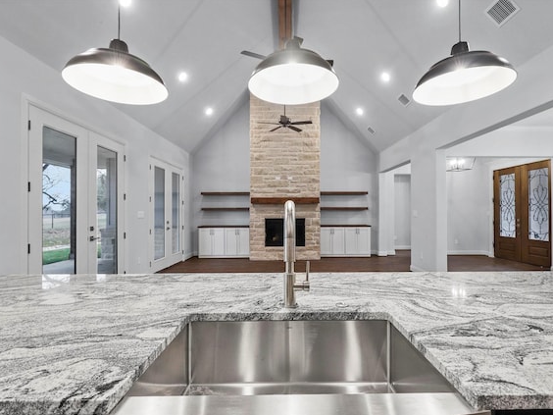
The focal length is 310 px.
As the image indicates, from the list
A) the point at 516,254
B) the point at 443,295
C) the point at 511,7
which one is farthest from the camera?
the point at 516,254

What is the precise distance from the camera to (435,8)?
3121mm

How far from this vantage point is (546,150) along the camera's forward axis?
5540 millimetres

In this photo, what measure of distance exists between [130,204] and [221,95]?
2780 millimetres

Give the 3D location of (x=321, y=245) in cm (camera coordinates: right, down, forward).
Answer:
(113, 96, 775)

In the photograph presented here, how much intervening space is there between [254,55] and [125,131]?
2466 millimetres

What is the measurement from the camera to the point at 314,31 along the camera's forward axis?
177 inches

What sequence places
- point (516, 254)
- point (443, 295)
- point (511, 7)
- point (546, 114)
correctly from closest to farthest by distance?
point (443, 295), point (511, 7), point (546, 114), point (516, 254)

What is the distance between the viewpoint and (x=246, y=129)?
8.20 meters

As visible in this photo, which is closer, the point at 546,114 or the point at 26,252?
the point at 26,252

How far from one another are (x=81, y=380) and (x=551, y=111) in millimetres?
6360

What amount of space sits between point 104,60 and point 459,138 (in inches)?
172

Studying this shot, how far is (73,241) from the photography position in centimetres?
360

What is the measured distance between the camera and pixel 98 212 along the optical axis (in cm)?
406

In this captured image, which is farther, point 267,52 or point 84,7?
point 267,52

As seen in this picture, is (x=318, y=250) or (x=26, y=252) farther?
(x=318, y=250)

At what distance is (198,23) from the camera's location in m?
3.96

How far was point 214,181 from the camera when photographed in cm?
827

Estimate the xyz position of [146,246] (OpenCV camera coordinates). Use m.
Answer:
(-2.23, 0.68, 5.47)

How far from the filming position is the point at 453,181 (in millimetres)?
8180

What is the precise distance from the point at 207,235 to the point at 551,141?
7428 millimetres

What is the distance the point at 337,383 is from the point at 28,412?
87cm

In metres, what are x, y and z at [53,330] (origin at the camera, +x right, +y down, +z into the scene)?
(-0.65, 0.36, 0.94)
